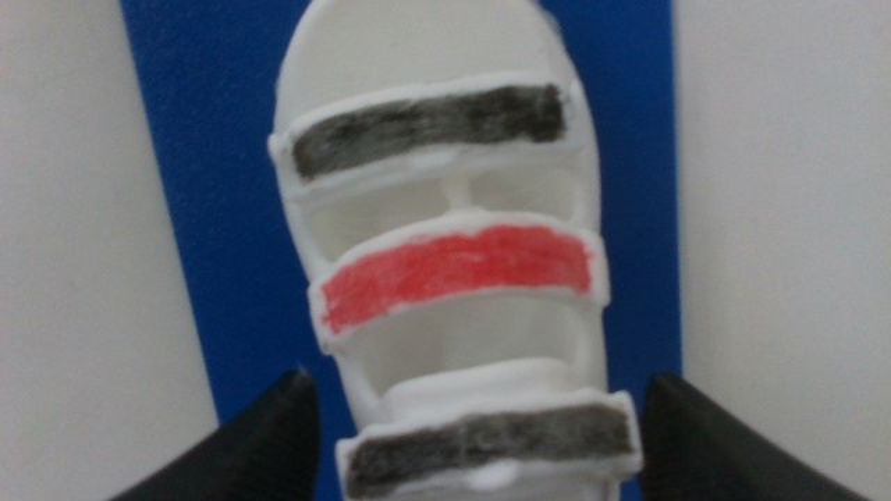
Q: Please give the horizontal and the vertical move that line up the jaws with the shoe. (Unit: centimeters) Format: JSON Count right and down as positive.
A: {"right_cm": -0.5, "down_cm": -4.0}
